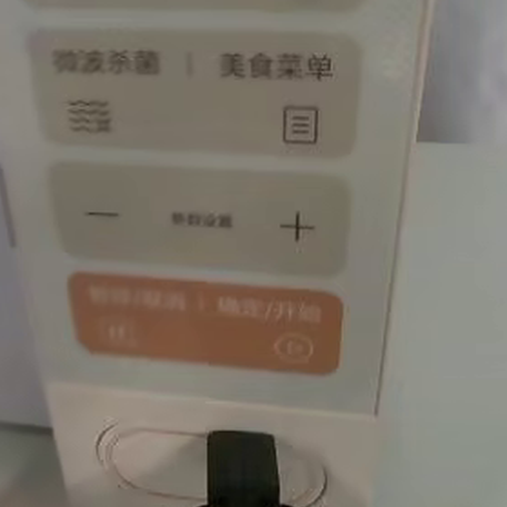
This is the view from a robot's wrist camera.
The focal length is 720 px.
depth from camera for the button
approximately 17.8cm
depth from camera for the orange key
approximately 15.3cm
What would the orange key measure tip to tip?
approximately 5.8cm
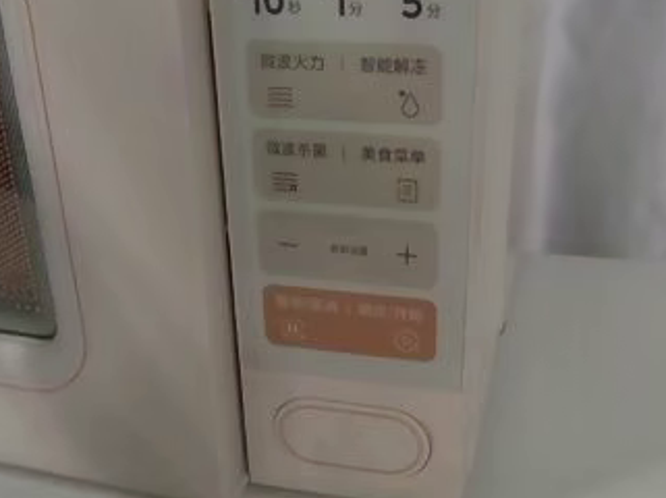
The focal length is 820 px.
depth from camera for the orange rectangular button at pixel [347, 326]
approximately 27.0cm
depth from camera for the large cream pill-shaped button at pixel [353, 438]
approximately 29.0cm
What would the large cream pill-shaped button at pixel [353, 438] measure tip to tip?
approximately 5.6cm
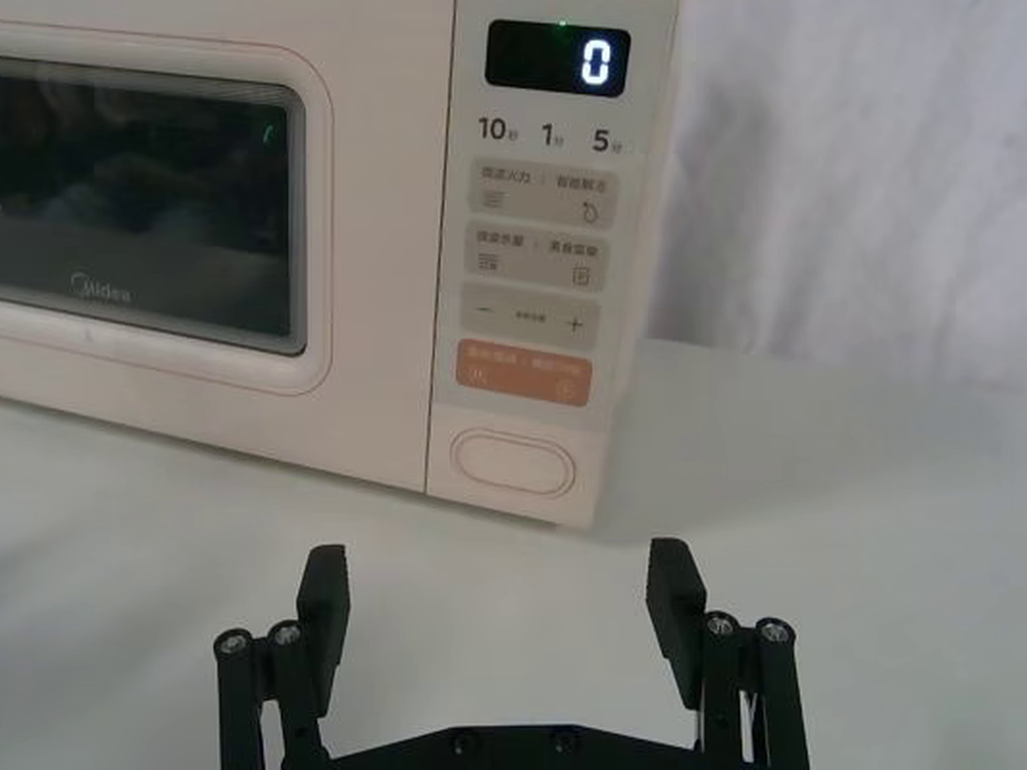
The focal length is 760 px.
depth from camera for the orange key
approximately 32.7cm
